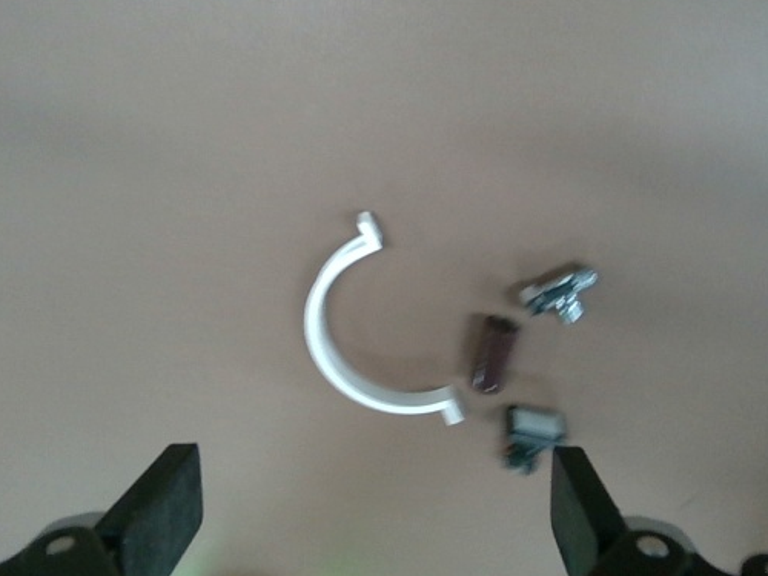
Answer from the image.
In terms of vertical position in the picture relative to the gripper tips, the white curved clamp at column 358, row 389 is further up.
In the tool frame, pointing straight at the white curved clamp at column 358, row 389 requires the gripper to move down.
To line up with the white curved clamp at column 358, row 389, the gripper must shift left.
